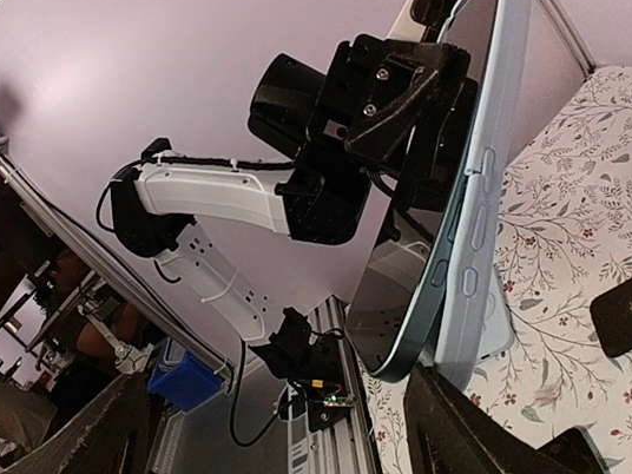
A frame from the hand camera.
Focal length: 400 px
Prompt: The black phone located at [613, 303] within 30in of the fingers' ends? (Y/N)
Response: Y

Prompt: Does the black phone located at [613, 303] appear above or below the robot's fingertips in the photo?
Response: above

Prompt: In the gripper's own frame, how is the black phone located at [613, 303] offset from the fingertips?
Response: 13.8in right, 5.7in down and 6.1in forward

